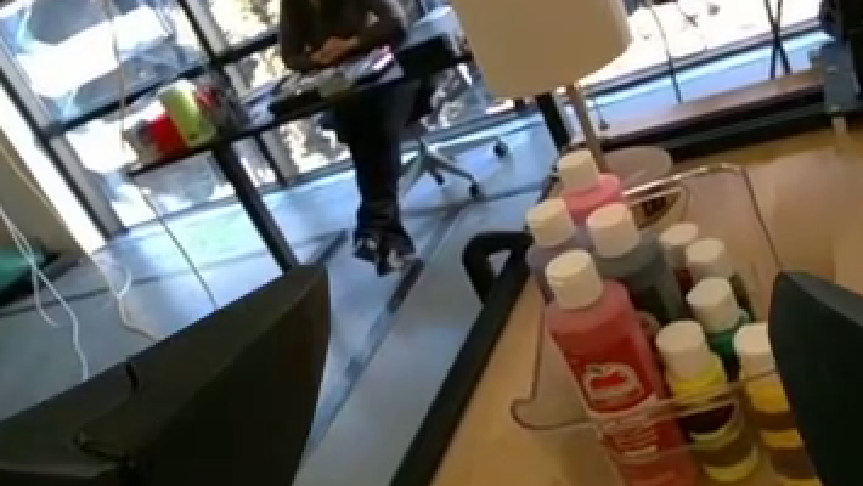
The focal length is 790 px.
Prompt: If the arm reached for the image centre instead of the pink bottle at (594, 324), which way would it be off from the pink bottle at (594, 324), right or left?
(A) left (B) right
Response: (A)

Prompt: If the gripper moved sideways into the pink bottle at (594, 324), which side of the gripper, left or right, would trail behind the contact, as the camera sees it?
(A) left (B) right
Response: (A)

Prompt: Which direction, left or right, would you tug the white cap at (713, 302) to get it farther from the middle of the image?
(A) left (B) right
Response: (B)

